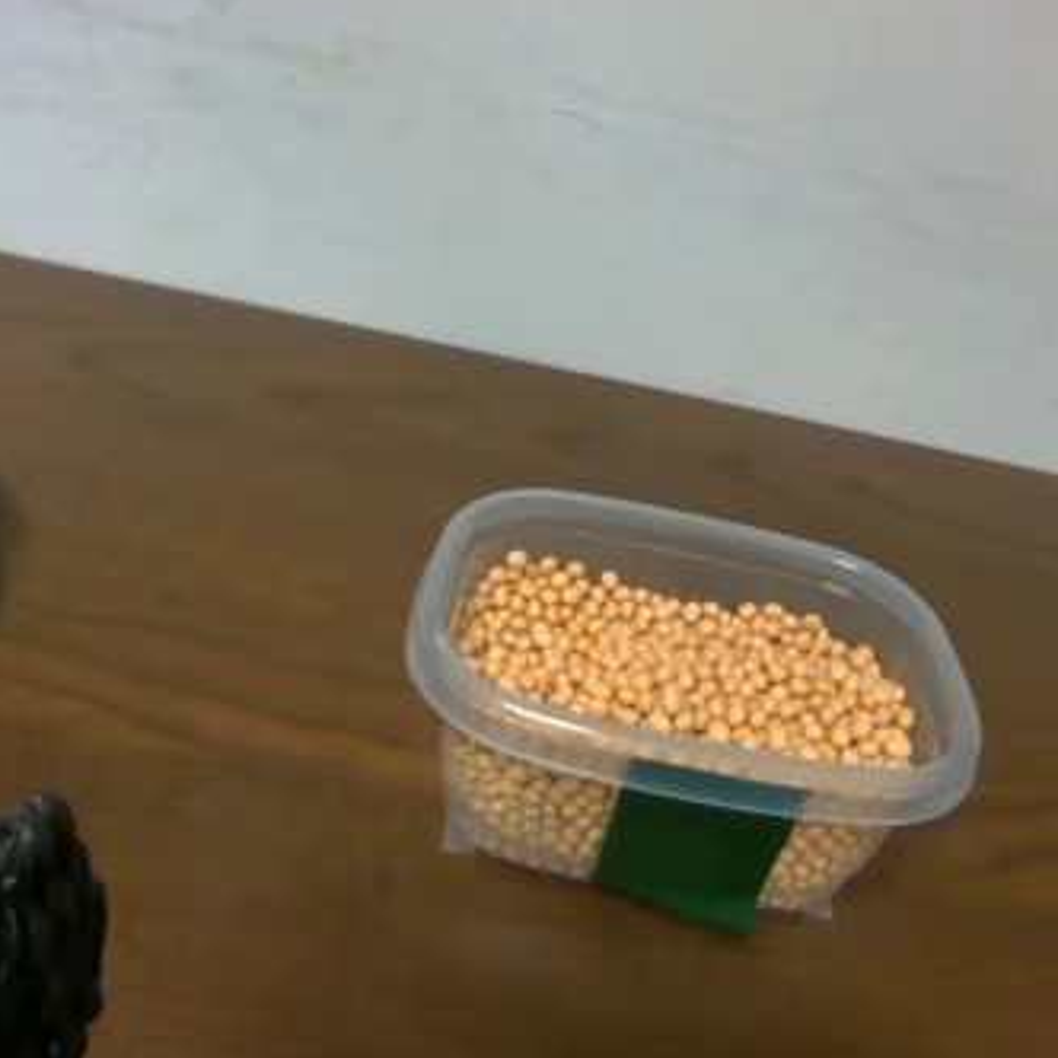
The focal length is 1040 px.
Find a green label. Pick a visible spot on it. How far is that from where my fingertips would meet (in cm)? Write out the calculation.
Where the fingertips would meet: at (590, 913), depth ~ 9.5 cm
Green label: at (689, 852), depth ~ 27.7 cm
Ahead = object depth - fingertip depth = 27.7 - 9.5 = 18.2 cm
Right of the fingertips ~ 2.6 cm
Down from the fingertips ~ 5.1 cm
Straight-line distance = sqrt(ahead**2 + right**2 + down**2) = sqrt(18.2**2 + 2.6**2 + 5.1**2) = 19.1 cm
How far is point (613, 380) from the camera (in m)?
0.619
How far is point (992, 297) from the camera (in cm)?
59.6
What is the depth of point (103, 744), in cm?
31.0
